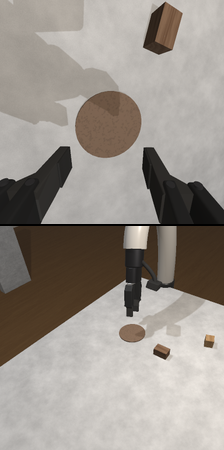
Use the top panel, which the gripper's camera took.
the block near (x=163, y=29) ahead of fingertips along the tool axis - 8.6 centimetres
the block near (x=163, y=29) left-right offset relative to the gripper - 6.6 centimetres to the right
